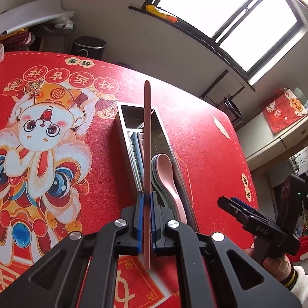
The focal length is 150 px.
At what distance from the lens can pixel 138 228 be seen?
75 millimetres

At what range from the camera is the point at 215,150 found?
447mm

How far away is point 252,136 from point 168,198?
5.915 feet

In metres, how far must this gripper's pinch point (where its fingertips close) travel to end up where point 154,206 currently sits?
0.033

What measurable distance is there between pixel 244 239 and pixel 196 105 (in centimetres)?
51.0

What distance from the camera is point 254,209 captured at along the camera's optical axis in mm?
225

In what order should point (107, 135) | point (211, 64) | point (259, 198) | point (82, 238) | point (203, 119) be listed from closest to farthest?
1. point (82, 238)
2. point (107, 135)
3. point (203, 119)
4. point (211, 64)
5. point (259, 198)

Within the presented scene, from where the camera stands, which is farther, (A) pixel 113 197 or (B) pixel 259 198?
(B) pixel 259 198

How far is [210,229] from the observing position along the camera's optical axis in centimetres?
28.8

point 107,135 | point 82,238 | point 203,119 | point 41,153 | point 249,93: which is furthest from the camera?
point 249,93

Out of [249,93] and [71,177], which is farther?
[249,93]

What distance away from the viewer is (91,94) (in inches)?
12.01

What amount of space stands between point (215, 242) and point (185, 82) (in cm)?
142.9

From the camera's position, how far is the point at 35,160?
181mm

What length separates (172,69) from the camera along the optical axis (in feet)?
3.709

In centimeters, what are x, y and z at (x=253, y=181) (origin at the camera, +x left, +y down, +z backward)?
(-187.4, 49.2, -223.1)

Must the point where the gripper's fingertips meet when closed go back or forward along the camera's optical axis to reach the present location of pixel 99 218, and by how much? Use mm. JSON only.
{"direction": "forward", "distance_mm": 66}

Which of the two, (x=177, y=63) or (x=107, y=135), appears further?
(x=177, y=63)

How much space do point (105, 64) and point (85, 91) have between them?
0.570ft

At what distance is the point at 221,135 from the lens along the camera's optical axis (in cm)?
52.4

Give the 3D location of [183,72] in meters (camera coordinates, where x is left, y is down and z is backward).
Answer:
(-0.274, -0.736, -1.168)

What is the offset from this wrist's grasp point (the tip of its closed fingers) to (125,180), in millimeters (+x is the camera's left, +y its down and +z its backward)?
(43, 9, -119)

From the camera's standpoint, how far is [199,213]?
0.294 m

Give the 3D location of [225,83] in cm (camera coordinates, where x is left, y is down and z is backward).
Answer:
(-74.7, -72.9, -126.9)

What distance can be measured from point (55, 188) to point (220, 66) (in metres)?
1.485

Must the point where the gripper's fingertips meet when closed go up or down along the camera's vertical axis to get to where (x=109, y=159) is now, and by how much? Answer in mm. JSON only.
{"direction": "up", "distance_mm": 28}

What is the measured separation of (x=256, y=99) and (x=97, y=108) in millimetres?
1938
